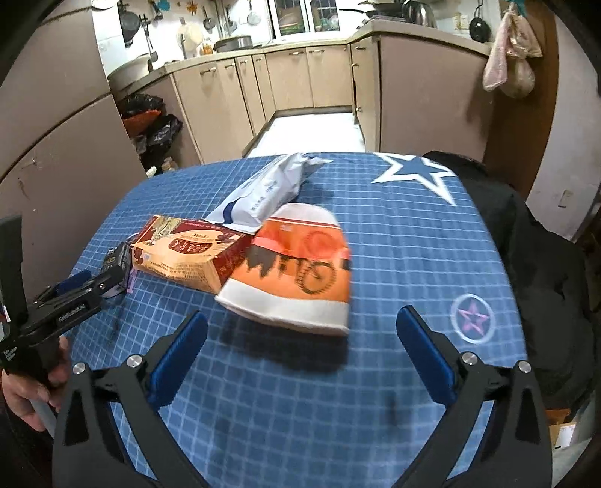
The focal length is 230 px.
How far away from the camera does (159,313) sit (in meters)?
0.173

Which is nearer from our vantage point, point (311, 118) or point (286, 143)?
point (286, 143)

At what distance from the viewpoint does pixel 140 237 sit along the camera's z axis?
21.5 centimetres

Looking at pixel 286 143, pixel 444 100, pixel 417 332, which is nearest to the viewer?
pixel 417 332

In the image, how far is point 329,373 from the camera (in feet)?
0.425

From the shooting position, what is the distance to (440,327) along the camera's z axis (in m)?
0.136

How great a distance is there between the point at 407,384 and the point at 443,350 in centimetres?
6.7

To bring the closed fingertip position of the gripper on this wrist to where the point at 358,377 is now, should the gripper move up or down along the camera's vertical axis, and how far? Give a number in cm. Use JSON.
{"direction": "down", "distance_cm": 4.6}

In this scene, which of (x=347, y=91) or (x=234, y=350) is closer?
(x=234, y=350)

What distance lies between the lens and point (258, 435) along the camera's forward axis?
0.346ft

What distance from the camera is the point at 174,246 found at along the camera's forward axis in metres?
0.194

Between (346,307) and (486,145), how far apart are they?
1063 millimetres

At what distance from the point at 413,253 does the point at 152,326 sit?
0.787ft

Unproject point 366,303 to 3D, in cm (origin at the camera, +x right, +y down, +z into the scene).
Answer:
(4.6, 4.1, 15.9)

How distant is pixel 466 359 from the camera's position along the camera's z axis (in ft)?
0.201

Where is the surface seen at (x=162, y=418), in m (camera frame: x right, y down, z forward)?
(-0.105, 0.128, 0.110)

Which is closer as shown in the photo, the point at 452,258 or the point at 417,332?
the point at 417,332

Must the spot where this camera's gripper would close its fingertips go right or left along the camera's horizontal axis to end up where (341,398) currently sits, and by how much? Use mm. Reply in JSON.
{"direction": "right", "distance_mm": 23}

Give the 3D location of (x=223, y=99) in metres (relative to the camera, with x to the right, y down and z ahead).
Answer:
(-0.452, -0.841, 1.051)

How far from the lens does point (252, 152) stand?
1569 mm

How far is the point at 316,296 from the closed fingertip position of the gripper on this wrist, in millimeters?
15

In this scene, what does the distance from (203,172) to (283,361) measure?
12.52 inches

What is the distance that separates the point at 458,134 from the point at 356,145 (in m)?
0.842

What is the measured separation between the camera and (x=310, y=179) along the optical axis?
0.273m

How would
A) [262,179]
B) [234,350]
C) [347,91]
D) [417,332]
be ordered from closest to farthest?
[417,332] → [234,350] → [262,179] → [347,91]

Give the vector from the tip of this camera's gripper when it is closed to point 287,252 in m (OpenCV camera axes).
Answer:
(-0.012, -0.033, 0.030)

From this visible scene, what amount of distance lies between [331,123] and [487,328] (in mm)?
2045
